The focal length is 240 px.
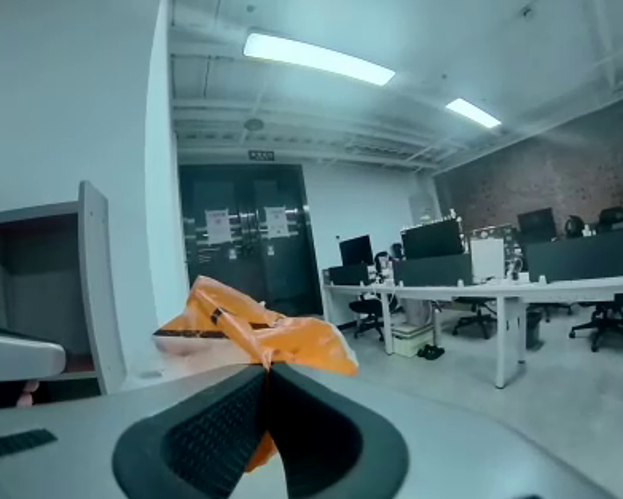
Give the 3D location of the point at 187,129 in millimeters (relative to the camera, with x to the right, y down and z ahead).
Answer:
(-1436, -1428, 2409)

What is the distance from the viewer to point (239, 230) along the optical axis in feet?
10.726

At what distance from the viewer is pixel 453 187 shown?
435.1 cm

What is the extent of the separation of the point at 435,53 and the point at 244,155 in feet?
8.025

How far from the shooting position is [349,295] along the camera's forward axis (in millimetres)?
3699

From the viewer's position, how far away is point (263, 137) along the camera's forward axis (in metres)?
3.071

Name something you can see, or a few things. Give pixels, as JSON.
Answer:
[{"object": "orange wrapper", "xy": [252, 332]}]

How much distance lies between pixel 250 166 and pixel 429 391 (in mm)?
3471

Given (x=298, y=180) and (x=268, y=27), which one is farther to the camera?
(x=298, y=180)

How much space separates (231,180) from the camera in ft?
10.791

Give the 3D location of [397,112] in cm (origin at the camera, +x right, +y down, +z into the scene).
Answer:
(117.8, -178.6, 288.2)

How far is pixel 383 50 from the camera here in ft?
5.924

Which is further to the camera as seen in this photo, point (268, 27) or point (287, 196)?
point (287, 196)

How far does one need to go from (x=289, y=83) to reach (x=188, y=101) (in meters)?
0.996

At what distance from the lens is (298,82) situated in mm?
2073

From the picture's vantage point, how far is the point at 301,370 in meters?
0.104

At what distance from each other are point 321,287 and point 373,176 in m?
2.250
